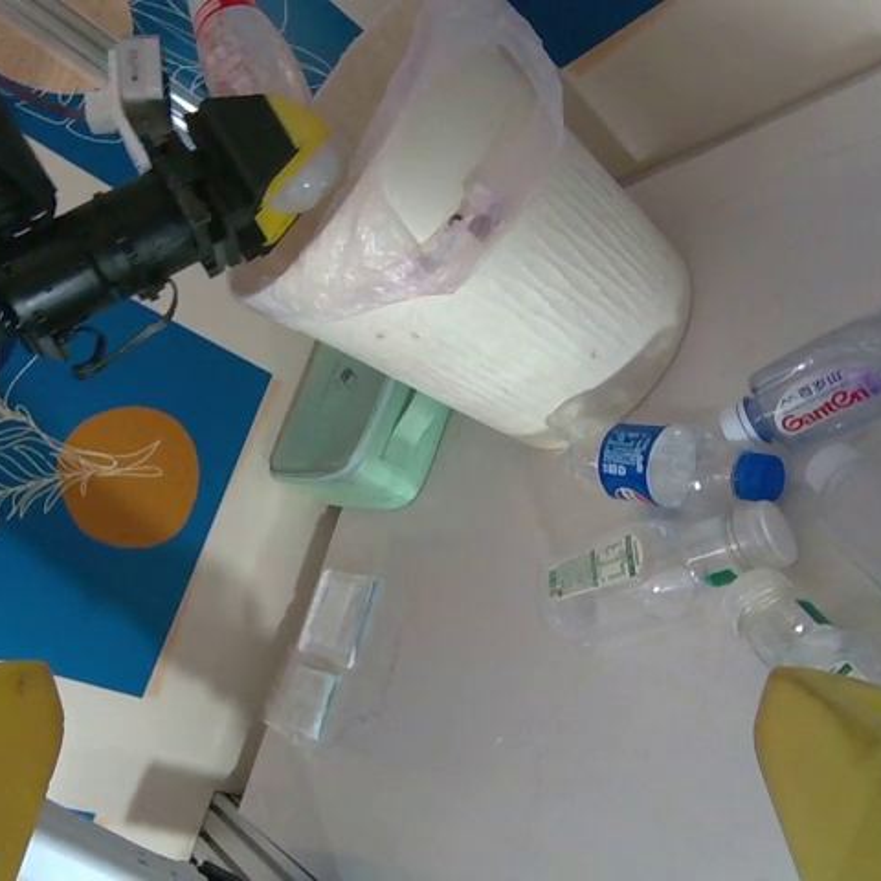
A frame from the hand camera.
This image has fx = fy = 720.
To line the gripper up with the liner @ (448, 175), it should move 2.5 cm to the right and 2.1 cm up.
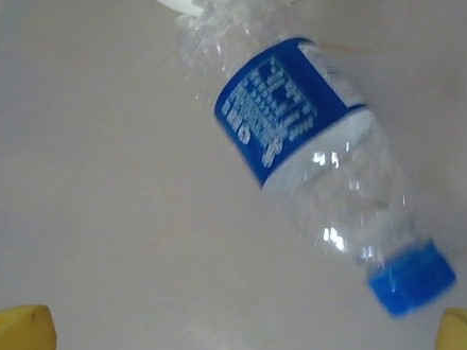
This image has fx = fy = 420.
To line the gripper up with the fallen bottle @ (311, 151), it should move 2.5 cm to the right and 1.1 cm up.
